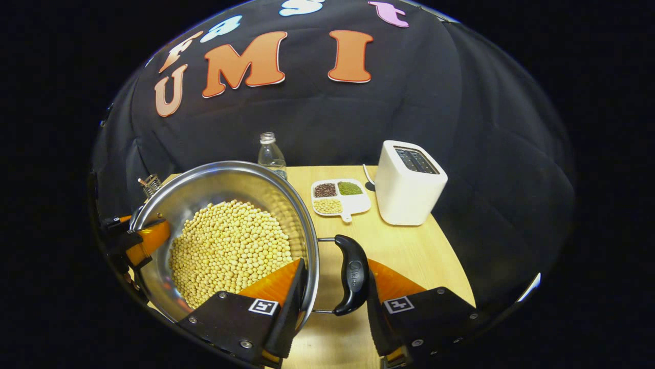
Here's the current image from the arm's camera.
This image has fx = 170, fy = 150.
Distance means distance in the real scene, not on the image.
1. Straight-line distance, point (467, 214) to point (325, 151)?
Close to 74.0cm.
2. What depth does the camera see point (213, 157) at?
Point (213, 157) sits about 65.0cm away.
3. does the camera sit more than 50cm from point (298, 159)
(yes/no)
Yes
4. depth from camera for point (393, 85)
Somewhere near 50.3cm.
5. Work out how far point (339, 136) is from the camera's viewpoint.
Point (339, 136) sits about 66.3cm away.
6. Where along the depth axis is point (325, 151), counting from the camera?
The depth is 71.0cm.
